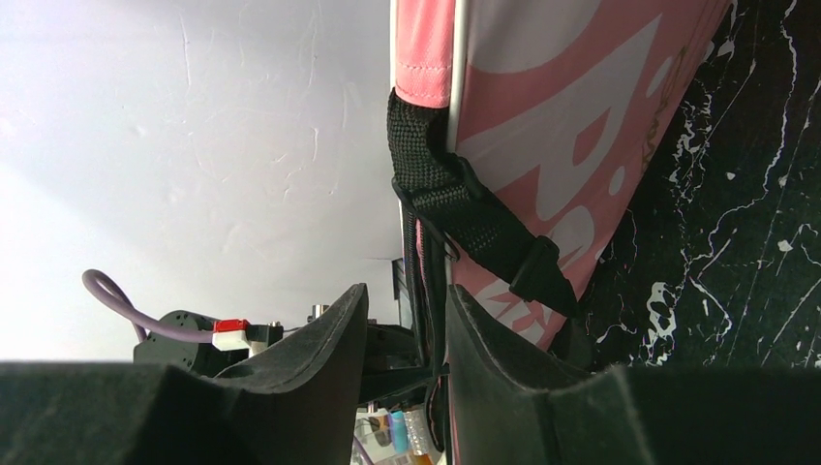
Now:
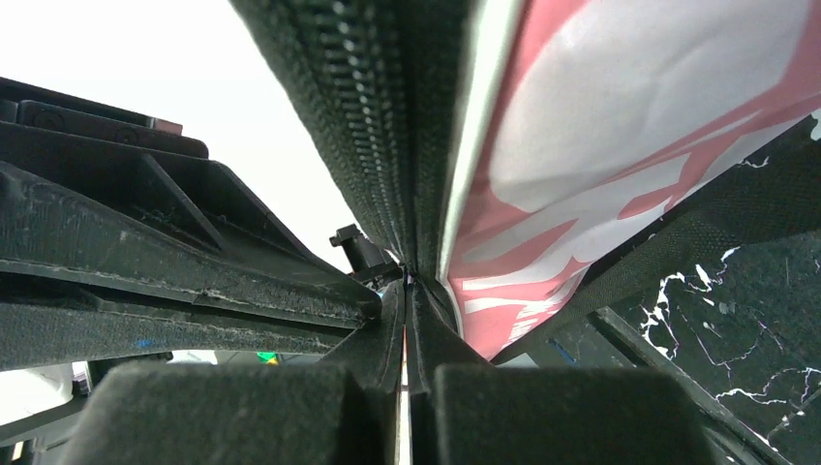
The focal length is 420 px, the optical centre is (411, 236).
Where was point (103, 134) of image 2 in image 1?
moved
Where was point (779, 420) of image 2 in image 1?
out of view
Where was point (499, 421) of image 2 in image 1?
on the gripper
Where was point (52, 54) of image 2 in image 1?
[195, 211]
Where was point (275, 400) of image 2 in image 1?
on the gripper
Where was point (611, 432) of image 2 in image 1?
on the gripper
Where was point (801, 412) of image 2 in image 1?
out of view
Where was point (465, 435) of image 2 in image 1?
on the gripper
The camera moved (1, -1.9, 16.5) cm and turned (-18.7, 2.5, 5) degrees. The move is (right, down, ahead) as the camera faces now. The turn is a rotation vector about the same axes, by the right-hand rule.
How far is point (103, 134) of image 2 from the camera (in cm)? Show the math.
In image 1: it moved, so can't triangulate
Depth ~ 11.5 cm
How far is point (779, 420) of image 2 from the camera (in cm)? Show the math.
In image 1: out of view, so can't triangulate
Depth ~ 22.3 cm
